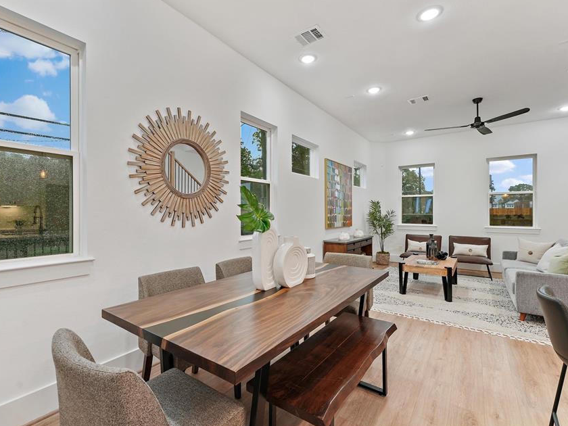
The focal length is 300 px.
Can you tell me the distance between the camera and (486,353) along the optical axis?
8.55ft

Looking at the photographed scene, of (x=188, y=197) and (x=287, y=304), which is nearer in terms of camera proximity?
(x=287, y=304)

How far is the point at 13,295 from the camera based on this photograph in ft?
5.28

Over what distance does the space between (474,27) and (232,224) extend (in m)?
2.92

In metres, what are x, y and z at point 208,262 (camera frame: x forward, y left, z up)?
(2.83, 0.73, -0.47)

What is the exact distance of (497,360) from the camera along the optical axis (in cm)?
250

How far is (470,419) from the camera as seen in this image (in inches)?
70.1

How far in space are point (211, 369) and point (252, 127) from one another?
3142 millimetres

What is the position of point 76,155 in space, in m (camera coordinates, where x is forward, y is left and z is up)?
(1.94, 1.39, 0.38)

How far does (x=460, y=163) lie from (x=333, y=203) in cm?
318

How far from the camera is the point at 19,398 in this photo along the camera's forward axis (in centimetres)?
163

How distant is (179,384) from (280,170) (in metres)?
3.02

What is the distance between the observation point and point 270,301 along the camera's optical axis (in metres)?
1.54

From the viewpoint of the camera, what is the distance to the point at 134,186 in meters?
2.21

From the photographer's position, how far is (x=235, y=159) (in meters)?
3.17

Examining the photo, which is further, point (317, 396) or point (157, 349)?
point (157, 349)

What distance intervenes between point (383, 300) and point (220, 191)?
264cm

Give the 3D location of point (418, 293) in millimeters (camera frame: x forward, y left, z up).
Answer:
(4434, -1957, -1172)

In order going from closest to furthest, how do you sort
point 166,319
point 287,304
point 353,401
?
1. point 166,319
2. point 287,304
3. point 353,401

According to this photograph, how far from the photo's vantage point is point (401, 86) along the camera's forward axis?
13.6ft

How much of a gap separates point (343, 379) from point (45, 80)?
8.09 ft

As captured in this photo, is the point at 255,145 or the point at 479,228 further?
the point at 479,228

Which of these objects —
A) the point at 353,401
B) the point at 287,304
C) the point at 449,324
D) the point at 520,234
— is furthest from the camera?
the point at 520,234
